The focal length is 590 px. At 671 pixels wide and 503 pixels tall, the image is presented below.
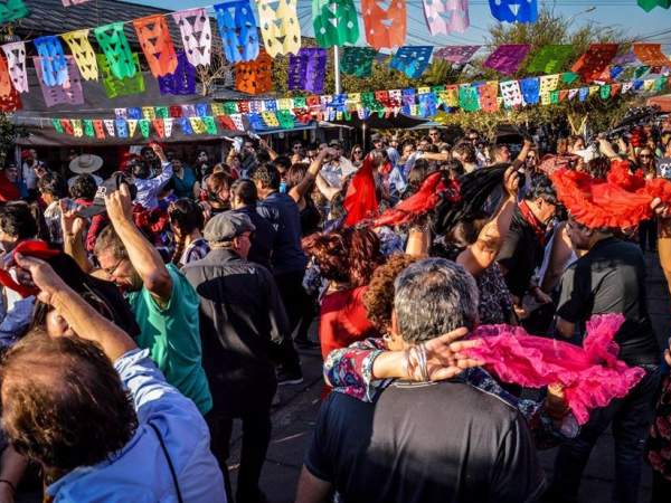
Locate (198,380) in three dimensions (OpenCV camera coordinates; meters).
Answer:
(-0.70, 0.66, 2.97)

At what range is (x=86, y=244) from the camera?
4.64m

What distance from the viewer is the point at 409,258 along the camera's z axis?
2.55 meters

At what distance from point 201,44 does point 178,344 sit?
6.52 m

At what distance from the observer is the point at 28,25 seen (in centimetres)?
1601

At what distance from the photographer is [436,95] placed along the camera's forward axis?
15.0 metres

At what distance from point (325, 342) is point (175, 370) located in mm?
769

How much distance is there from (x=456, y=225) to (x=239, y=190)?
2128 mm

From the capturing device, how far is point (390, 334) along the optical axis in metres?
2.24

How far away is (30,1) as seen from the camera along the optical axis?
60.2ft

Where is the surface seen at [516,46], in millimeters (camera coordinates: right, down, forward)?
(3651, -4153, 12001)

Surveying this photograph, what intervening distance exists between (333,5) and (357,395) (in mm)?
5556

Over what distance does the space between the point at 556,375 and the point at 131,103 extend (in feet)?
54.9

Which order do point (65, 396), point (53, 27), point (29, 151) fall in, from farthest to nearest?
point (53, 27) → point (29, 151) → point (65, 396)

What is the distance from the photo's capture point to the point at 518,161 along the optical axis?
329 centimetres

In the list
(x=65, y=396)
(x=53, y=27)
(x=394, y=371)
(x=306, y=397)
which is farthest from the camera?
(x=53, y=27)

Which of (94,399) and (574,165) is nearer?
(94,399)

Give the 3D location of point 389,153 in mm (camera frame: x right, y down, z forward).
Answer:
(1092, -1976, 11904)

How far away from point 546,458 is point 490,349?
308cm

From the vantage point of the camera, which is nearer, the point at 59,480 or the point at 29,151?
the point at 59,480

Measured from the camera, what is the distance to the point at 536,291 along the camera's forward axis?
4479 millimetres

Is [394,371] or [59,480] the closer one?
[59,480]

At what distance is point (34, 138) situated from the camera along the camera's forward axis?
526 inches
